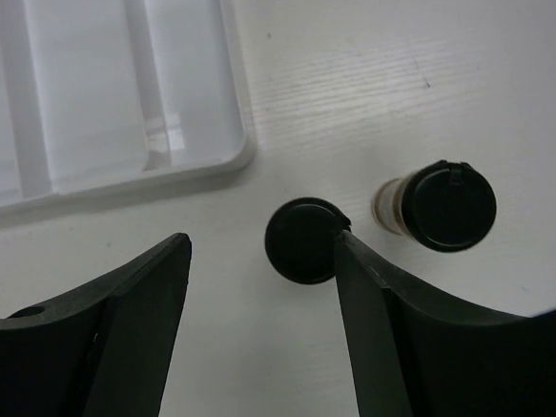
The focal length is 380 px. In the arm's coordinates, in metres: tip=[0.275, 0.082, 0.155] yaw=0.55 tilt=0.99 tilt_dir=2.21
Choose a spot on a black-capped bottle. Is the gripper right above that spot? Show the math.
Black-capped bottle: at (303, 239)
Where the gripper would land: (270, 238)
Offset right in the picture: about 0.015 m
Offset up in the picture: about -0.001 m
Picture right, in the arm's axes = (cos(yaw), sin(yaw)) = (cos(0.55), sin(0.55)) = (0.853, 0.523)
Picture up, in the arm's axes = (-sin(yaw), cos(yaw)) = (-0.523, 0.853)
Move = offset right * picture right + offset up * picture up = 0.015 * (0.853, 0.523) + (-0.001) * (-0.523, 0.853) = (0.013, 0.007) m
Target = tip + move = (0.275, 0.082) + (0.013, 0.007) = (0.288, 0.089) m
Distance to move = sqrt(0.013^2 + 0.007^2) = 0.015 m
Lined up (within 0.02 m)? 0.015 < 0.02, so yes
